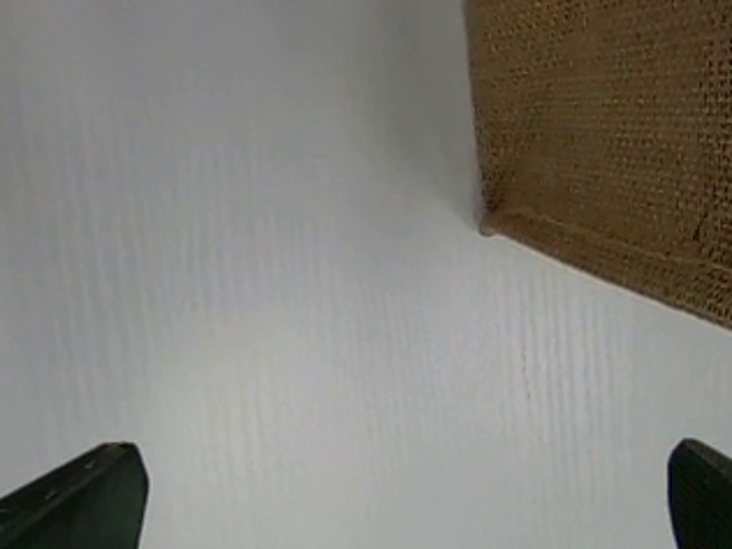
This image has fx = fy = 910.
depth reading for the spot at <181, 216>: 11.6 inches
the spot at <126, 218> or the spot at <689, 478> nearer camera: the spot at <689, 478>
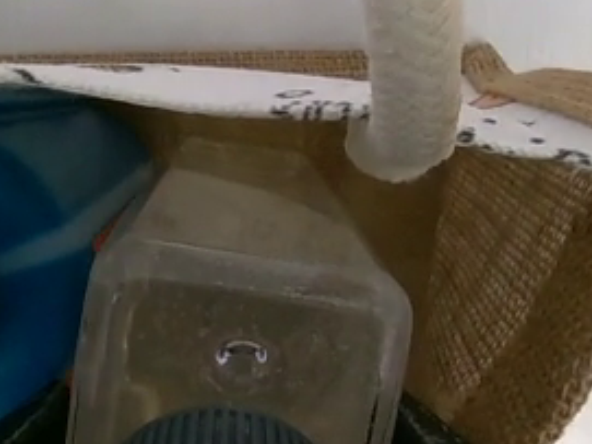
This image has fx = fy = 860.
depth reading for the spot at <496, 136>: 4.9 inches
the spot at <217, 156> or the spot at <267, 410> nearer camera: the spot at <267, 410>
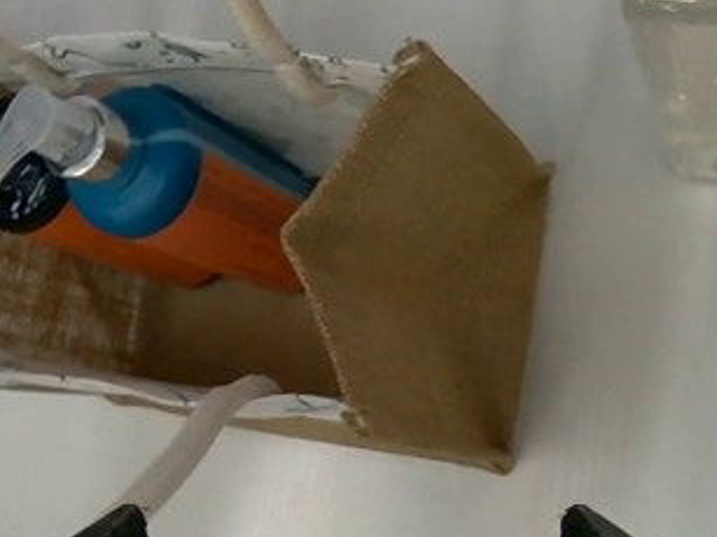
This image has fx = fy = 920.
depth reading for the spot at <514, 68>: 17.3 inches
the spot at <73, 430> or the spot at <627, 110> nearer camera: the spot at <627, 110>
